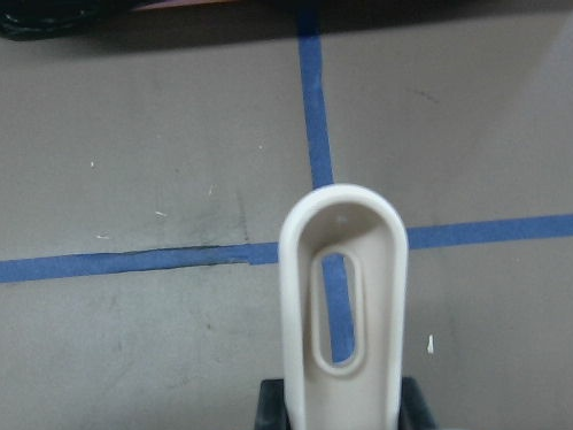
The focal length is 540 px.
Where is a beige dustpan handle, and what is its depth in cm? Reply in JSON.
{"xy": [342, 405], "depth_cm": 15.7}
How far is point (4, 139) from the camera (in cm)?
25.5
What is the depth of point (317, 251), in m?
0.153
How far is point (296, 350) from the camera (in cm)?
13.7
